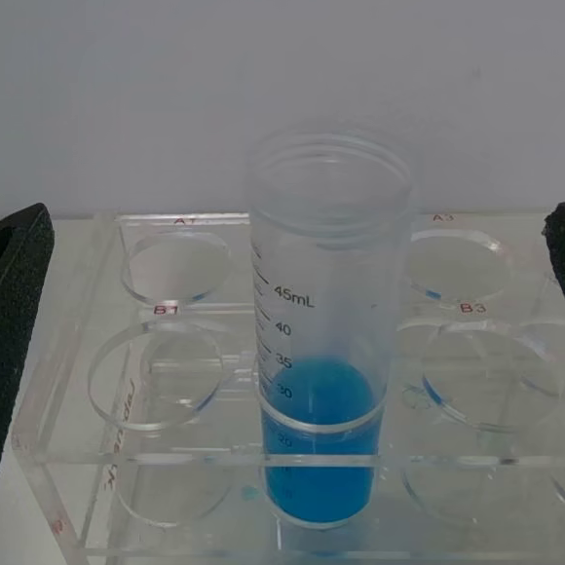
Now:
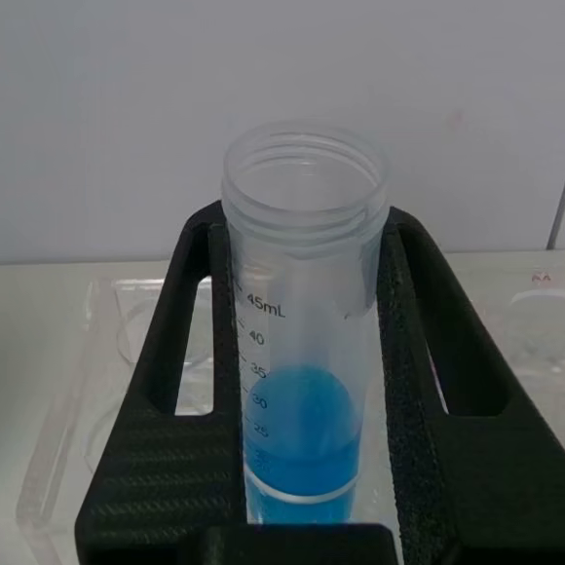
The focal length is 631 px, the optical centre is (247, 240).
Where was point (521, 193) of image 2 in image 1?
[551, 127]
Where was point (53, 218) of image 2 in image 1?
[56, 162]
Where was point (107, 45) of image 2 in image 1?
out of view
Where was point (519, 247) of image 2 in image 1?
[548, 187]
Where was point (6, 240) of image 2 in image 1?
[8, 186]
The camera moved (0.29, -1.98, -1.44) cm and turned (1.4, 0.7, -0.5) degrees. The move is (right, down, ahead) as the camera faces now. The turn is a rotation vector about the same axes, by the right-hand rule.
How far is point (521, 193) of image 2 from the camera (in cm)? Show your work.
Same point in image 1: (551, 127)
Lens distortion: small
Without the rotation = (551, 127) rotated by (-1.4, -0.7, 0.5) degrees = (541, 146)
Shift in y = 146 - 193 = -47 px
Pixels from centre = 146 - 240 = -94 px
Depth = (focal length * move down - pixels from centre * move ahead) / shift = (631 * (-1.98) - (-94) * (-1.44)) / (-47) = (-1249.38 - 135.36) / (-47) = -1384.74 / (-47) = 29.5 cm
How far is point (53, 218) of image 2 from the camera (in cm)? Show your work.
Same point in image 1: (56, 162)
Lens distortion: small
Without the rotation = (56, 162) rotated by (-1.4, -0.7, 0.5) degrees = (49, 176)
Shift in y = 176 - 218 = -42 px
Pixels from centre = 176 - 240 = -64 px
Depth = (focal length * move down - pixels from centre * move ahead) / shift = (631 * (-1.98) - (-64) * (-1.44)) / (-42) = (-1249.38 - 92.16) / (-42) = -1341.54 / (-42) = 31.9 cm
